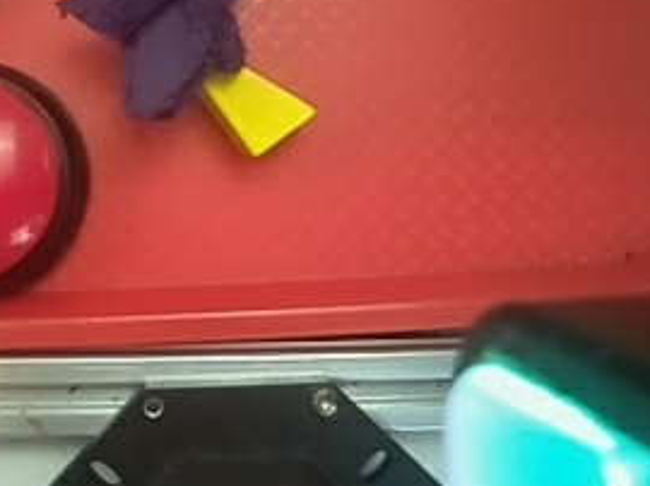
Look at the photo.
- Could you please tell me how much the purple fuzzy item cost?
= Can't tell from the photo
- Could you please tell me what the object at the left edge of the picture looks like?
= A shiny red dome with a dark rim
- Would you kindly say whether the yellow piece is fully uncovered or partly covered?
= The yellow piece is partly covered by the purple fuzzy item at one end.
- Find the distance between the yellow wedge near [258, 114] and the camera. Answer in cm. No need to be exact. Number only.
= 27
